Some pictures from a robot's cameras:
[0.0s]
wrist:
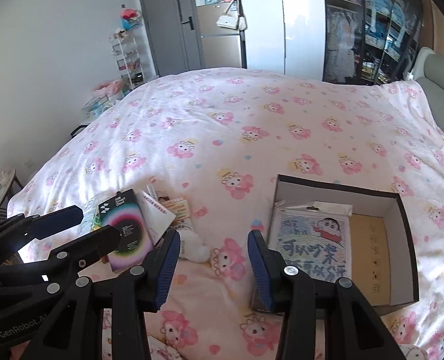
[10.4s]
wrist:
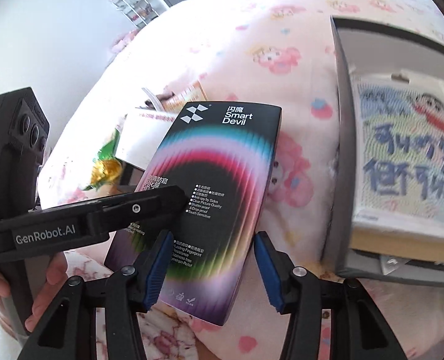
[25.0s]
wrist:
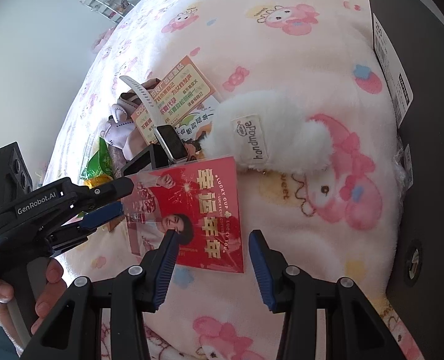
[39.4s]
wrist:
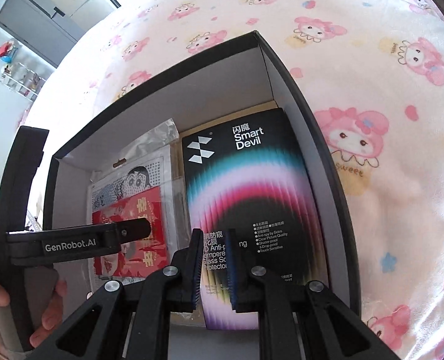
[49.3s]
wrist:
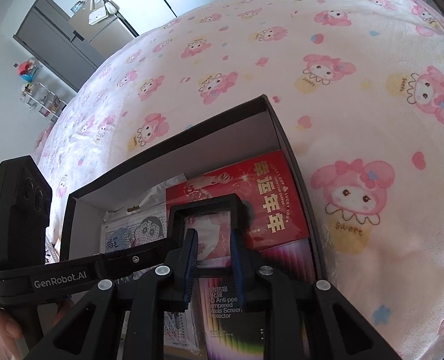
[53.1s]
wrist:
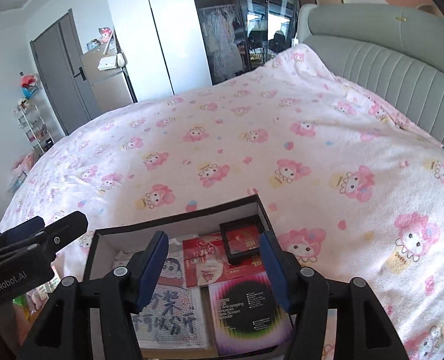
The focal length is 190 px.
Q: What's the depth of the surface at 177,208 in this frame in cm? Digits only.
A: 42.0
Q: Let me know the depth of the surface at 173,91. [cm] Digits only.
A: 166.5
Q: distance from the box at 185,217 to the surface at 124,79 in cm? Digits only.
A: 189.2
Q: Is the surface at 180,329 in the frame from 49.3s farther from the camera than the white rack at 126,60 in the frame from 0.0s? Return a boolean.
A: false
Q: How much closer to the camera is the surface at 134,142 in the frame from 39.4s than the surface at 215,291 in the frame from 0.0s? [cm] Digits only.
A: 9.5
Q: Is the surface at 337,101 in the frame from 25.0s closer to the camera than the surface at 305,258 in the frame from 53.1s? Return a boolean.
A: true
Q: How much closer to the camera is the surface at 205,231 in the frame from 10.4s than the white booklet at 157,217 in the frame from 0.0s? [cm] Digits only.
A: 26.5
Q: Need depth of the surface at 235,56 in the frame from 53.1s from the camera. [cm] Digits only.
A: 151.8
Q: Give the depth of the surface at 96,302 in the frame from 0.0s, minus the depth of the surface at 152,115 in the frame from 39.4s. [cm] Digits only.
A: -12.2
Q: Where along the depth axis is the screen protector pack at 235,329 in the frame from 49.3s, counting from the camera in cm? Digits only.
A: 12.7
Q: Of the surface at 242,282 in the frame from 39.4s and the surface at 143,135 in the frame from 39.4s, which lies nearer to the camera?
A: surface at 242,282 in the frame from 39.4s
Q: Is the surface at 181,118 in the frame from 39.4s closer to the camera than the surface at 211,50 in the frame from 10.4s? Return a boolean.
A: true
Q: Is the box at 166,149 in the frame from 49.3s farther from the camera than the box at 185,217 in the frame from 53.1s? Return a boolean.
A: false
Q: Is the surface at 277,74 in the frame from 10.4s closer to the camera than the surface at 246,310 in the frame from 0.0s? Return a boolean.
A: true
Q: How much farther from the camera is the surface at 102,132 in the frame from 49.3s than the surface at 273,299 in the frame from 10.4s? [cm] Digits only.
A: 35.1
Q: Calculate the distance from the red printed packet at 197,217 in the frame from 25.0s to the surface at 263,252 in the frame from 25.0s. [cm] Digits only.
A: 6.3
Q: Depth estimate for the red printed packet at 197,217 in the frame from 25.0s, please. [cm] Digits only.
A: 14.1
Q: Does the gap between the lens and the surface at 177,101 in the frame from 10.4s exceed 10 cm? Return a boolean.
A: true
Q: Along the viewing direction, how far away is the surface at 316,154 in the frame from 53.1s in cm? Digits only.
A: 40.7
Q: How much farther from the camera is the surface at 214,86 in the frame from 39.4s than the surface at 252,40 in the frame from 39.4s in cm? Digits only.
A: 4.1
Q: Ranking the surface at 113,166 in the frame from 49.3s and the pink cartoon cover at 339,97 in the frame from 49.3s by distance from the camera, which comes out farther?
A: surface at 113,166 in the frame from 49.3s
